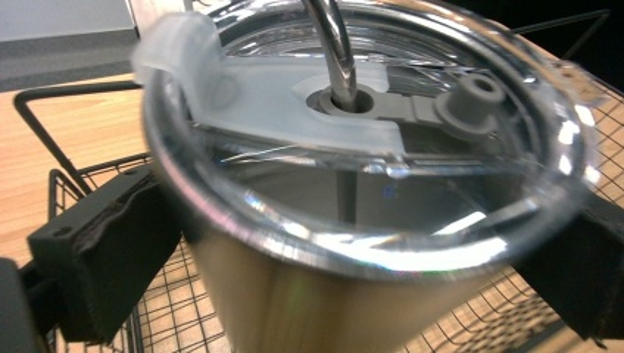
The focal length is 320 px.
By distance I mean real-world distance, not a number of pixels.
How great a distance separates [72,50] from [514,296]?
6.100ft

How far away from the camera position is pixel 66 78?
1.349m

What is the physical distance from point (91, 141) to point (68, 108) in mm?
56

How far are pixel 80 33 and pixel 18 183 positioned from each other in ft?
5.150

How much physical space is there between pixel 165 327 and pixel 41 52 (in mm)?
1760

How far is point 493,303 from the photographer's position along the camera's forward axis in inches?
8.26

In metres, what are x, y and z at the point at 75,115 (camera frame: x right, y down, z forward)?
(-0.214, -0.056, 0.286)

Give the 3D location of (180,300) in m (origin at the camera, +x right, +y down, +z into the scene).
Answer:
(-0.080, 0.075, 0.192)

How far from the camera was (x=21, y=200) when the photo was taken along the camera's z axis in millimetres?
226

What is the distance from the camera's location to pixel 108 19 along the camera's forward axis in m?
1.430

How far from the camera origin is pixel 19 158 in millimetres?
250

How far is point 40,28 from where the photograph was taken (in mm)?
1336

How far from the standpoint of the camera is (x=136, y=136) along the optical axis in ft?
0.906

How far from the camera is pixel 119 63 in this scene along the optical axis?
1.449 metres

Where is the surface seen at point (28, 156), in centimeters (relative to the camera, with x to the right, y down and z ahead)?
(-22.6, -1.6, 25.2)

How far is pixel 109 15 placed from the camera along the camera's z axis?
1420 mm

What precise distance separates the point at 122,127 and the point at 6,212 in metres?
0.103
